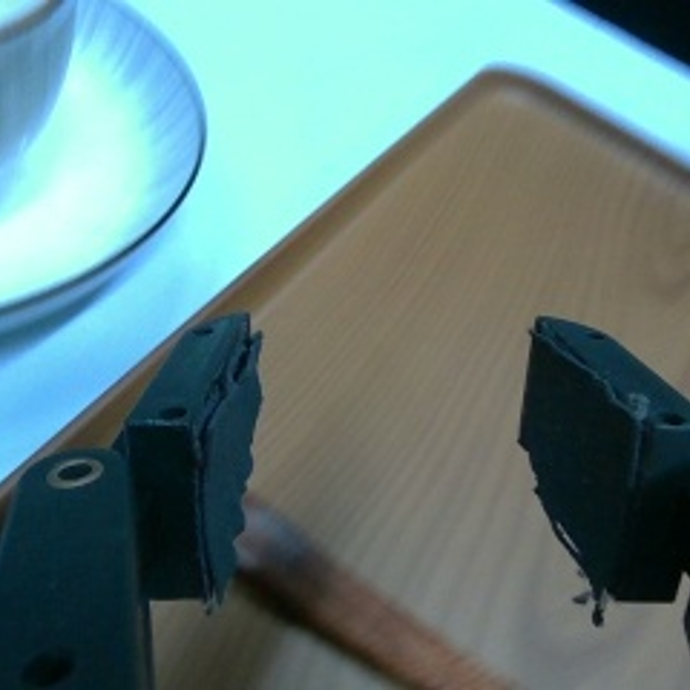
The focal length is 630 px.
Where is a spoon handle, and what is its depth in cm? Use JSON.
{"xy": [329, 596], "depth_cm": 13.8}
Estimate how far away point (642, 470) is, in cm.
7.4
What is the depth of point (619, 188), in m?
0.306
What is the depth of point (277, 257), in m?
0.190
